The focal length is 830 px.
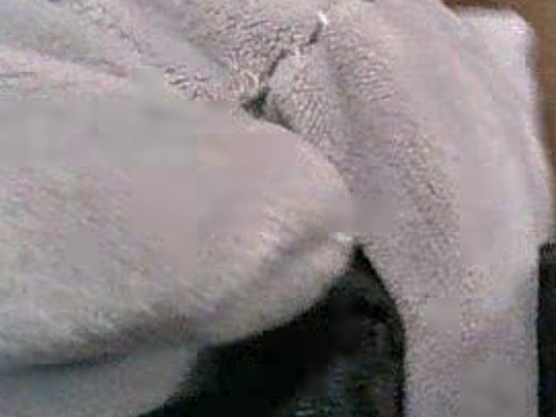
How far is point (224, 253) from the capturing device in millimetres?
69

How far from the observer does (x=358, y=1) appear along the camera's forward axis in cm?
9.0

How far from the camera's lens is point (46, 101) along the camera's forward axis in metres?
0.071

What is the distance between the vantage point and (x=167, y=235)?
6.7cm

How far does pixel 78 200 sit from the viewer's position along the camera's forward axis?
65mm

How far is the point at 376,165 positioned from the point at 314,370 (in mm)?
25

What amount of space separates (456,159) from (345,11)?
0.020 metres

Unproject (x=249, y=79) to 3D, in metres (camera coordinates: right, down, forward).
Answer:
(-0.003, -0.013, 0.087)

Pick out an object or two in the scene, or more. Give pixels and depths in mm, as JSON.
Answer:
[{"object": "pillow", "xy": [46, 220], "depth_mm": 63}]

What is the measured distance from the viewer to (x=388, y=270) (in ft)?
0.268

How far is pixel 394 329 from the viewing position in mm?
74

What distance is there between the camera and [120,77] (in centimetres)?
7.9

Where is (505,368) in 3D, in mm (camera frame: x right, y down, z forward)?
(23, 16, 81)

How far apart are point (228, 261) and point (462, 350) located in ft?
0.086
